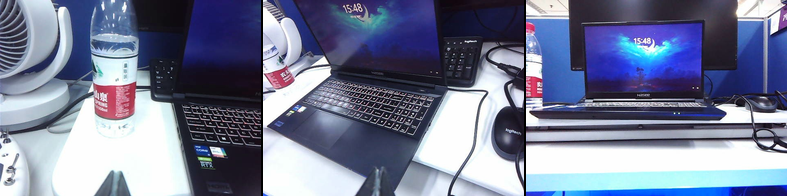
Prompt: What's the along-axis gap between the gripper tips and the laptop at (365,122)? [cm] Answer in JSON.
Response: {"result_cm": 23.5}

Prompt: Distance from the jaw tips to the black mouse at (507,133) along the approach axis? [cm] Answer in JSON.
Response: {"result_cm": 14.5}

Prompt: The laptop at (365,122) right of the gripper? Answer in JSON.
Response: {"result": false}

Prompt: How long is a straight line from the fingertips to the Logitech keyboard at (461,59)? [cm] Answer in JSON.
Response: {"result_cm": 41.1}

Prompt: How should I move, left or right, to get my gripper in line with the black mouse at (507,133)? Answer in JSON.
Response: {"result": "right"}

